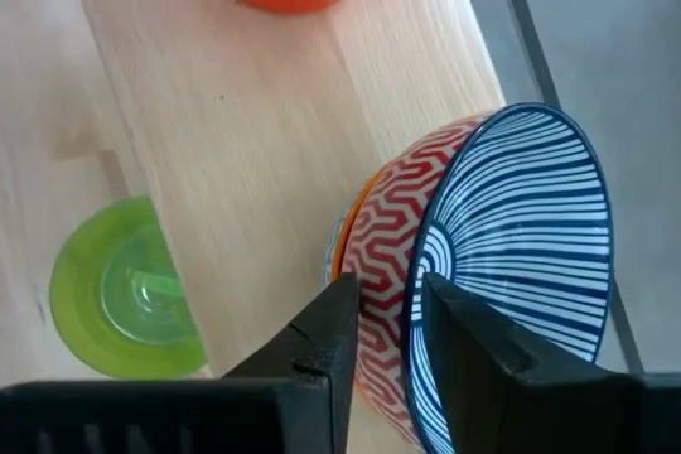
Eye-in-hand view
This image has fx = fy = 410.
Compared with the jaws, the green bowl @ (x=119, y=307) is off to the left.
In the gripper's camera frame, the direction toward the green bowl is down.
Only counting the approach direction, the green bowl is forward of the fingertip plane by 149 millimetres.
